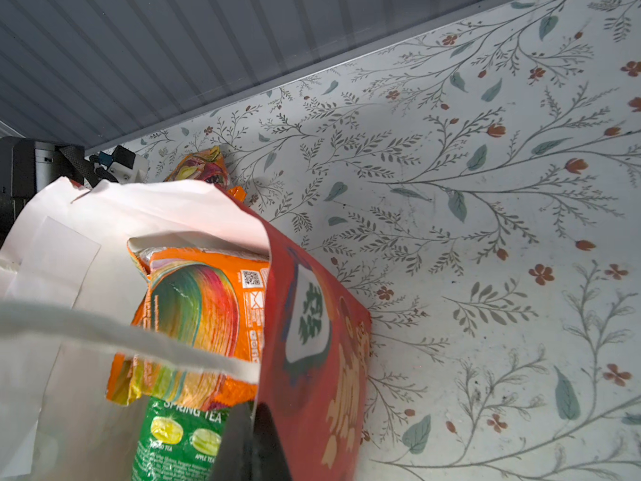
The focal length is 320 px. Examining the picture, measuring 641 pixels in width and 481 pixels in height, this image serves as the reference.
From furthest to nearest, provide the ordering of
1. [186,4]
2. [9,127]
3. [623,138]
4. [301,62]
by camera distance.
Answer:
[9,127]
[301,62]
[186,4]
[623,138]

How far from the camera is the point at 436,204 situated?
0.374 meters

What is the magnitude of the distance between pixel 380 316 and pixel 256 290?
8.75 inches

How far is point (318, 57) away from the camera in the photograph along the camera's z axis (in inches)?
20.98

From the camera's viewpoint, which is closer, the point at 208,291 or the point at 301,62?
the point at 208,291

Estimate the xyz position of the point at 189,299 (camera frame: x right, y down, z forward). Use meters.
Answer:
(-0.061, 0.025, 0.138)

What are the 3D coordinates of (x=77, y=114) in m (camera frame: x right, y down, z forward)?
(-0.524, -0.256, 0.589)

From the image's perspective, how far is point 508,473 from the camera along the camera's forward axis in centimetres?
27.9

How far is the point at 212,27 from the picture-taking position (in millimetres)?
469

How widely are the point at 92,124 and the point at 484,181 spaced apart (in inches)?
28.91

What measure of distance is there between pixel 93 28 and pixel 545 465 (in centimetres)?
72.6

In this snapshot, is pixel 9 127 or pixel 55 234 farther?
pixel 9 127

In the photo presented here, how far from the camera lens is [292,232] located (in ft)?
1.340

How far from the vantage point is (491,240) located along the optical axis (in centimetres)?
34.6

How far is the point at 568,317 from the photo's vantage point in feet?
1.013

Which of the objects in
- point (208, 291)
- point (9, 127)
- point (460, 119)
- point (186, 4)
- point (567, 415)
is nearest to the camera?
point (208, 291)

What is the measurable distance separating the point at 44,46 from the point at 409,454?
29.41 inches

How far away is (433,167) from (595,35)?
0.198 metres

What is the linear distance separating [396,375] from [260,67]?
0.489 meters

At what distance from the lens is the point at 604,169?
13.62 inches

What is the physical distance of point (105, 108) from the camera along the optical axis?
58.1cm

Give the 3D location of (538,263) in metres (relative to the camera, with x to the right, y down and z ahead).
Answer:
(0.185, 0.018, 0.329)
